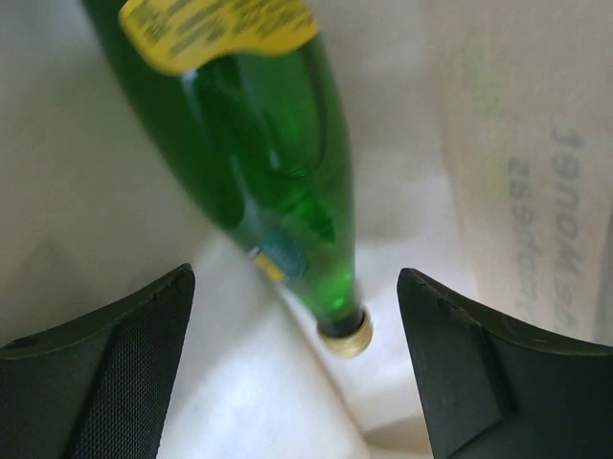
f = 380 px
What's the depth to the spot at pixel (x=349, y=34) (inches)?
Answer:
6.8in
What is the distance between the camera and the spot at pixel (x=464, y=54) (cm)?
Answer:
16.7cm
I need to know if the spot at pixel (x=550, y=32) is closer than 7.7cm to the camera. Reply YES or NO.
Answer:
NO
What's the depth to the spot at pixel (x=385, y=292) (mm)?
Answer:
214mm
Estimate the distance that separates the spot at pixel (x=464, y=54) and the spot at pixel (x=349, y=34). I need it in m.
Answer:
0.053m
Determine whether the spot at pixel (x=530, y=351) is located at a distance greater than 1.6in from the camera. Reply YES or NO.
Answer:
YES
